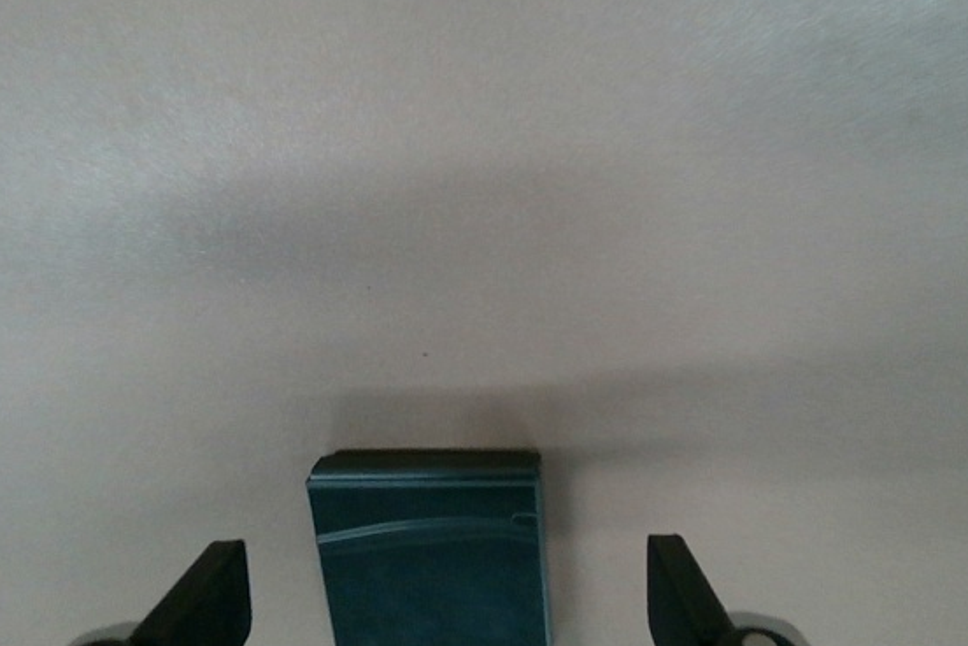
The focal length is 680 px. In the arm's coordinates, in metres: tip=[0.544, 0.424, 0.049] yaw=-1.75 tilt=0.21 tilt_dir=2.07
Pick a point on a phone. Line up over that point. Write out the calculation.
Phone: at (432, 573)
Where the gripper would land: (472, 486)
Error right in the picture: about -0.013 m
Error up in the picture: about -0.030 m
Picture right, in the arm's axes = (cos(yaw), sin(yaw)) = (cos(-1.75), sin(-1.75)) = (-0.178, -0.984)
Picture up, in the arm's axes = (-sin(yaw), cos(yaw)) = (0.984, -0.178)
Move = error right * picture right + error up * picture up = -0.013 * (-0.178, -0.984) + (-0.030) * (0.984, -0.178) = (-0.027, 0.018) m
New position = tip + move = (0.544, 0.424) + (-0.027, 0.018) = (0.517, 0.442) m
Distance to move = sqrt((-0.027)^2 + 0.018^2) = 0.032 m
Lined up to begin with (within 0.02 m)? 0.032 >= 0.02, so no
